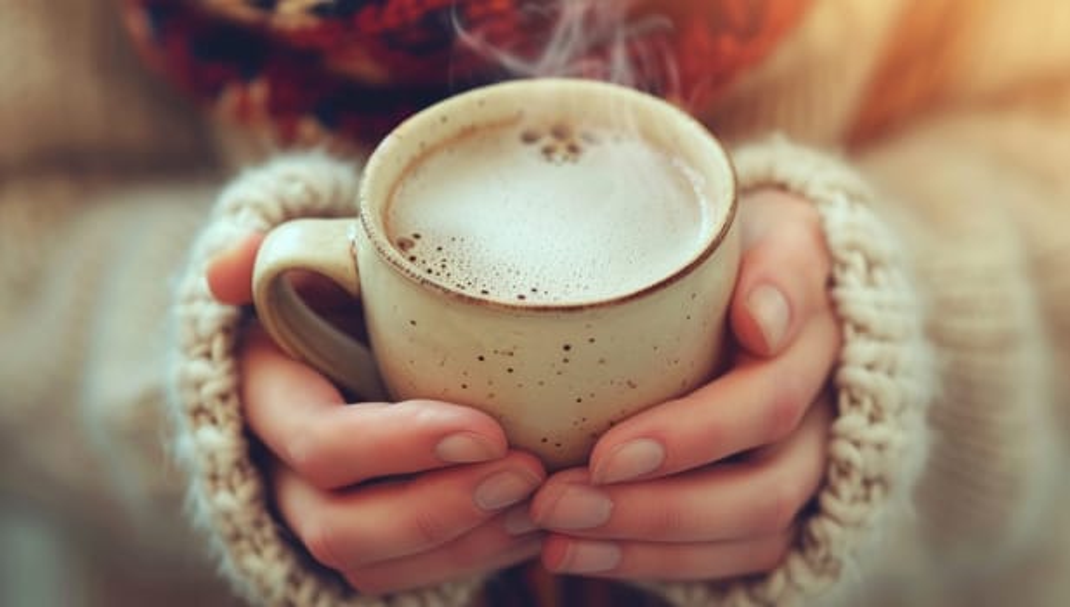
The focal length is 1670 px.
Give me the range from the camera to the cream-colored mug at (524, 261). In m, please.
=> 0.401
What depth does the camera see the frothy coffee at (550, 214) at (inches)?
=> 16.3
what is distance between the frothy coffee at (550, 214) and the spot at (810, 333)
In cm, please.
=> 8.0
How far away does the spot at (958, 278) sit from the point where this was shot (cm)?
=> 54.8
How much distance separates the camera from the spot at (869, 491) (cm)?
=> 44.6
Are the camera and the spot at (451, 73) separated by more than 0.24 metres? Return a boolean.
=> True
